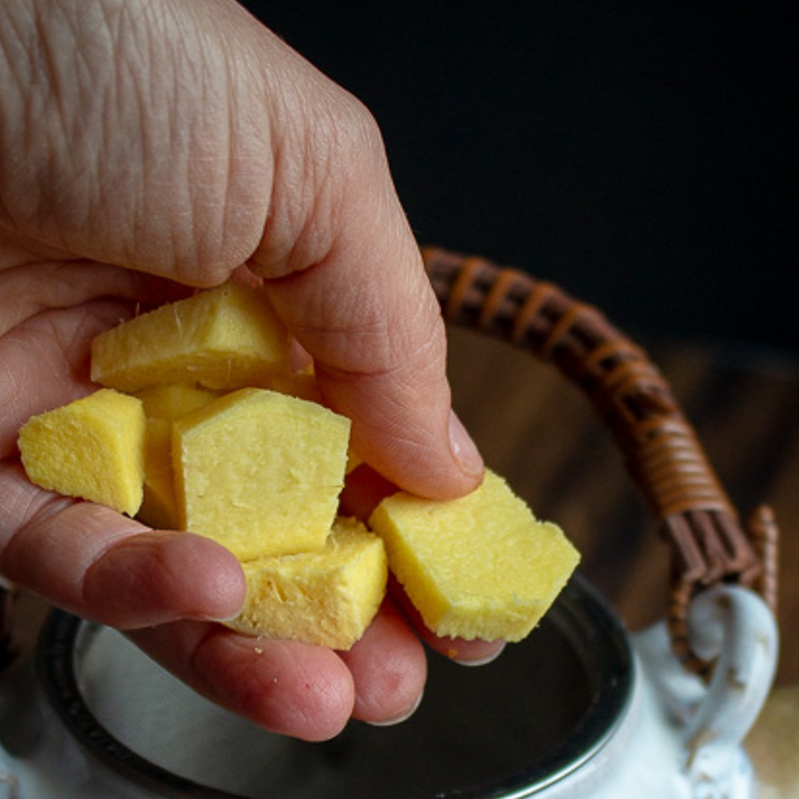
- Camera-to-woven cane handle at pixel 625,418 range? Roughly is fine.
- The camera is 0.39 m from the woven cane handle at pixel 625,418.
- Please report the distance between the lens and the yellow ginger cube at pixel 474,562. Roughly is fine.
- It's about 0.34 m away.
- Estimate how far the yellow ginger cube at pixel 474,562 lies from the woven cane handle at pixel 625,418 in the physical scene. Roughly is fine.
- The distance is about 0.06 m.
